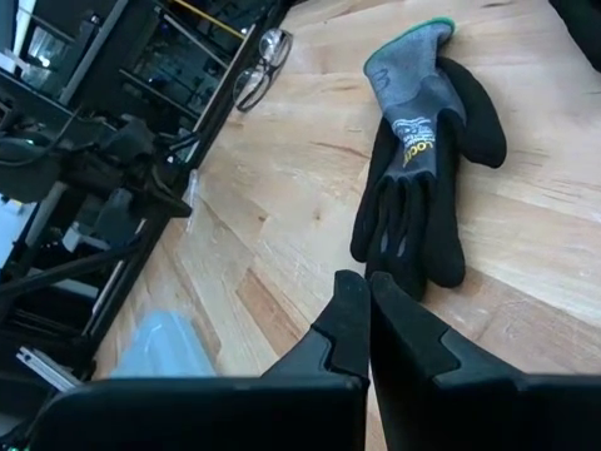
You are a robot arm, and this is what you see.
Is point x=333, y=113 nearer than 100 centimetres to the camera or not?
yes

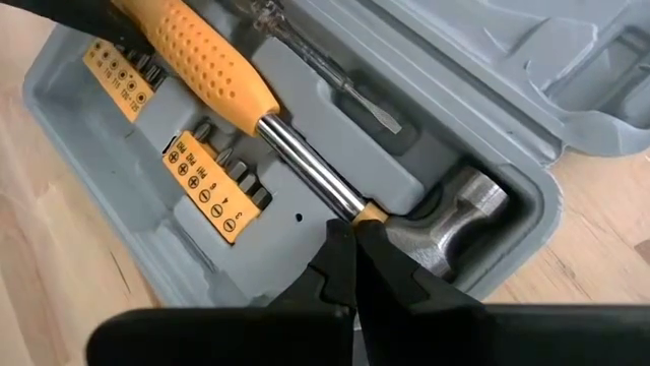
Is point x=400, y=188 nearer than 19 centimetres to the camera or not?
yes

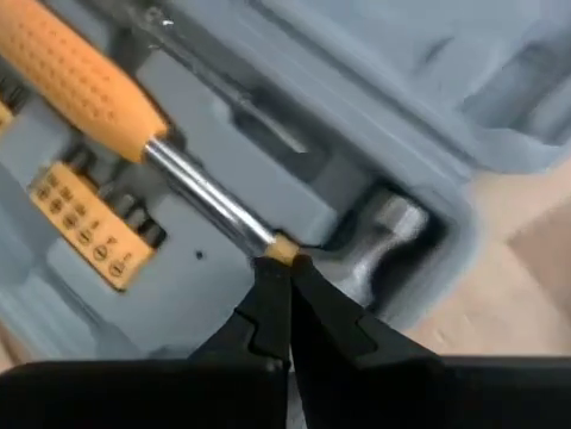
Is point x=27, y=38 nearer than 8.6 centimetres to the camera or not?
no

